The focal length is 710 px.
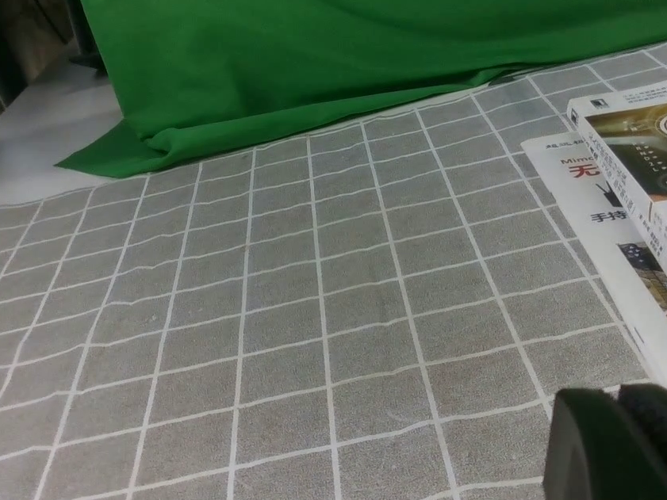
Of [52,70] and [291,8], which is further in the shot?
[52,70]

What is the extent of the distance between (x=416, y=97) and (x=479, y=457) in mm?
400

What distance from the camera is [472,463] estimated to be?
29.9 cm

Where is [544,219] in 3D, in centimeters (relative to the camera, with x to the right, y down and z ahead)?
(12.6, -1.8, 42.7)

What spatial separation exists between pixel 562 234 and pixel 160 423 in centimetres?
24.5

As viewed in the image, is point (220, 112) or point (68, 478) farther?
point (220, 112)

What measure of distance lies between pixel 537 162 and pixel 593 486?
411 mm

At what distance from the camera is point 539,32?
620mm

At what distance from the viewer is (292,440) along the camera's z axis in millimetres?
338

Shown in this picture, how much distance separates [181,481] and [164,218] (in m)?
0.275

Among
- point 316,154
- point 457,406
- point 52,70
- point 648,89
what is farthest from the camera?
point 52,70

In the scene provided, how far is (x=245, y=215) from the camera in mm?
535

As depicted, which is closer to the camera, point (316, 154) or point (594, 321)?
point (594, 321)

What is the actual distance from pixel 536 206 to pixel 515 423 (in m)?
0.172

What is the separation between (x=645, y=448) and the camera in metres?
0.093

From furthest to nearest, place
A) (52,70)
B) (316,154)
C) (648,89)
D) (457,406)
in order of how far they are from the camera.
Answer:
(52,70)
(316,154)
(648,89)
(457,406)

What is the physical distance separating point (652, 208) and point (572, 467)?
0.960 ft

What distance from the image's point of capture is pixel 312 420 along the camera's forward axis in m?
0.345

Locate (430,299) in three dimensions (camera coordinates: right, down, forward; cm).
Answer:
(5.4, 2.7, 39.6)

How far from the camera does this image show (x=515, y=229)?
1.399 ft

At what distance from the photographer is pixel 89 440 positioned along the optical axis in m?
0.379

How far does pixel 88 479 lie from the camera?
1.164 ft

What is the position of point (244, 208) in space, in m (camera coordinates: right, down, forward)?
(-0.067, -0.031, 0.544)
